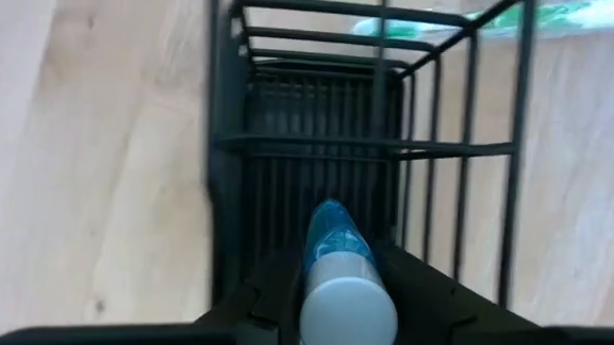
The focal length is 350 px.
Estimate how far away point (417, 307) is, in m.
0.072
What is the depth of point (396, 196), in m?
0.174
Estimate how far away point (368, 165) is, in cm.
16.9
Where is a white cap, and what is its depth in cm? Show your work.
Location: (348, 316)
Endpoints: (301, 311), (395, 311)
Apparent span = 395 - 301 = 94 px
True span ~ 2.0 cm
Depth = focal length * true span / apparent span = 350 * 2.0 / 94 = 7.4 cm
